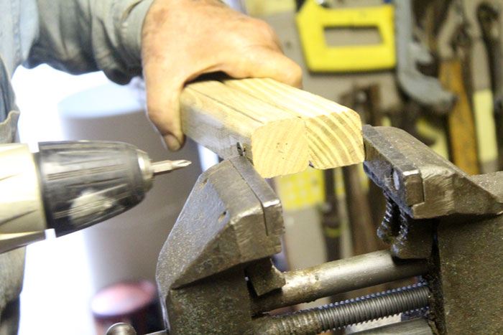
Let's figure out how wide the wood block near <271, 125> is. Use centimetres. I'd put it at 6.1 cm.
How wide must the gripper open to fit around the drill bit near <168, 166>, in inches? roughly 0.3 in
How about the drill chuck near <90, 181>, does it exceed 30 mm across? Yes
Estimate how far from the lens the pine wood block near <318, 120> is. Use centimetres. Roughly 51.9 cm.
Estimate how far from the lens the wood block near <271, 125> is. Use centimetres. It's about 51.4 cm away.
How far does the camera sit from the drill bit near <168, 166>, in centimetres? Maybe 52.8 cm.
